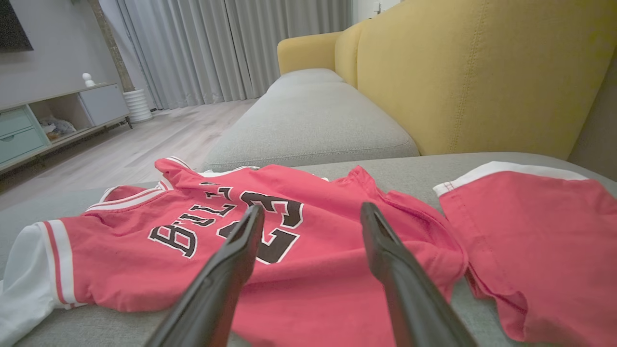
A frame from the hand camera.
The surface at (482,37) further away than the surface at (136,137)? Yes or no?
No.

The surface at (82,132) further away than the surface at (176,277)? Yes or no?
Yes.

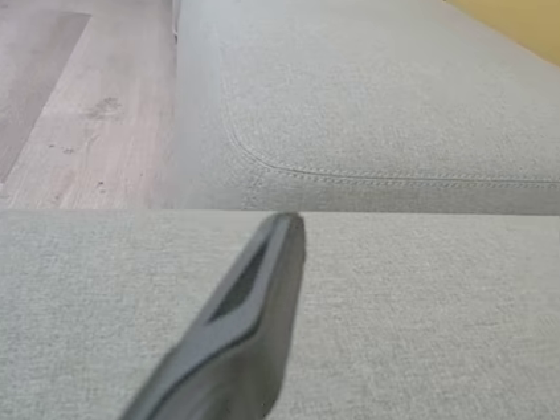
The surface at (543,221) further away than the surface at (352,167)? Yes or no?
No.

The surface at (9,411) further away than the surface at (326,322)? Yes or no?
No.

